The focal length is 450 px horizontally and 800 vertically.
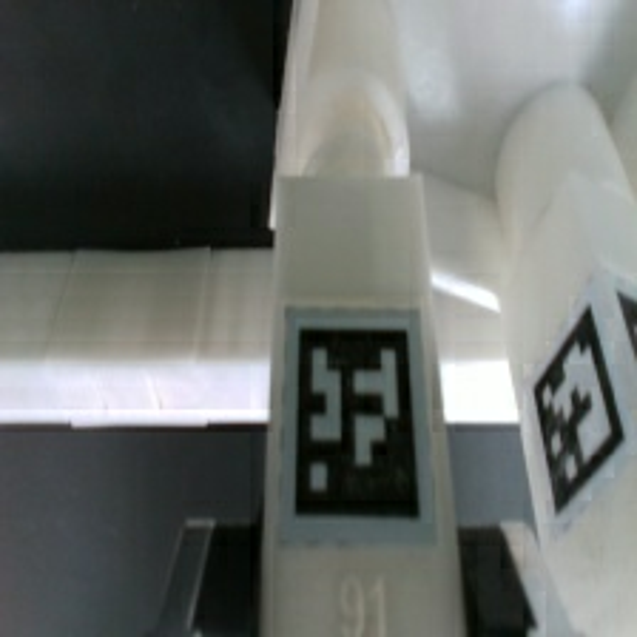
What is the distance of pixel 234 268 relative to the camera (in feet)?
0.534

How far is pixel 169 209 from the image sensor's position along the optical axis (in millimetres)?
161

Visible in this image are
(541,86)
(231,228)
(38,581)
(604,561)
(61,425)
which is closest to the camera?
(604,561)

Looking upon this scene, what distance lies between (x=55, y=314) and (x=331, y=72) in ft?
0.370

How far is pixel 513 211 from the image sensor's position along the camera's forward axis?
0.137 metres

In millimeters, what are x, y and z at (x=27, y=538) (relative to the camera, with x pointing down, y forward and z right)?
(78, 277, -183)

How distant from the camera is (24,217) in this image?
164 mm

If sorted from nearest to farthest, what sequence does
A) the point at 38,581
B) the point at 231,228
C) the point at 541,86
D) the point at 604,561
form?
1. the point at 604,561
2. the point at 541,86
3. the point at 231,228
4. the point at 38,581

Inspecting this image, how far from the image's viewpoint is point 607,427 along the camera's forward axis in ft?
0.315

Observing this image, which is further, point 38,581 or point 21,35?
point 38,581

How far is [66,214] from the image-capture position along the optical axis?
6.42 inches

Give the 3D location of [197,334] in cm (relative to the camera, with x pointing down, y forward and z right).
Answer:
(0.4, 15.3, -4.3)

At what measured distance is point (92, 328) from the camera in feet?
0.510

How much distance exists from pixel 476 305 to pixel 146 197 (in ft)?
0.379

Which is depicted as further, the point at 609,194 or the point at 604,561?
the point at 609,194

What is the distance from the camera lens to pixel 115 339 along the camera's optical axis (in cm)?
15.3

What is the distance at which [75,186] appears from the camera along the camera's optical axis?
158 mm

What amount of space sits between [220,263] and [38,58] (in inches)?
2.57

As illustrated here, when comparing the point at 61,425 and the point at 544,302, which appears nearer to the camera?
the point at 544,302

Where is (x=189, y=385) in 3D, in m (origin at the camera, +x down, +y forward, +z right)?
(0.014, 0.154, -0.046)

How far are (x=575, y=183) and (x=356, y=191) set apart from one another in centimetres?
7.0

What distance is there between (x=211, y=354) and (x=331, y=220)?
0.260 feet

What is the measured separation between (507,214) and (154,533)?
0.224 m
